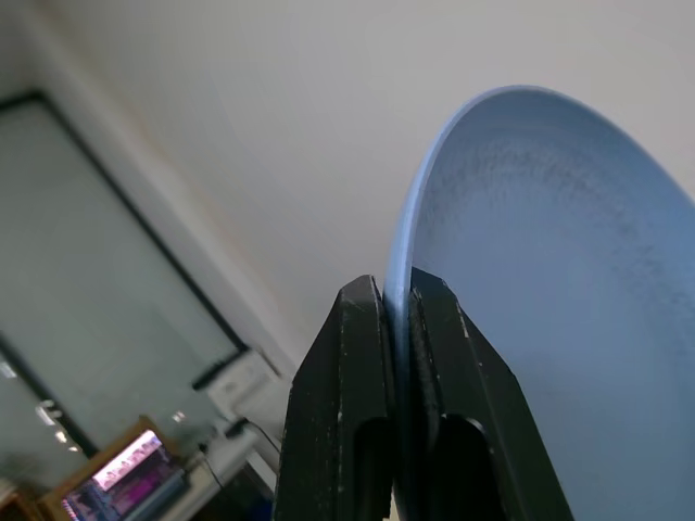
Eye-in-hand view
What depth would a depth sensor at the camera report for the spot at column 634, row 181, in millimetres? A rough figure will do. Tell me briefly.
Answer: Roughly 185 mm from the viewpoint.
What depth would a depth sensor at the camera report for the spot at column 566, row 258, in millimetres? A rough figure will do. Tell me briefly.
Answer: Roughly 160 mm from the viewpoint.
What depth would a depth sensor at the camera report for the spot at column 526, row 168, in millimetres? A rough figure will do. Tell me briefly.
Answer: Roughly 157 mm from the viewpoint.
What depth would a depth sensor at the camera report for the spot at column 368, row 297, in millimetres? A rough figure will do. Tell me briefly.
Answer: Roughly 75 mm from the viewpoint.
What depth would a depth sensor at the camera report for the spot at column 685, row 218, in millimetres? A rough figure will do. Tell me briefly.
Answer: Roughly 186 mm from the viewpoint.
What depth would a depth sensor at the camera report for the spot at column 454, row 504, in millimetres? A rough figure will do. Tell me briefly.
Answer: Roughly 61 mm from the viewpoint.
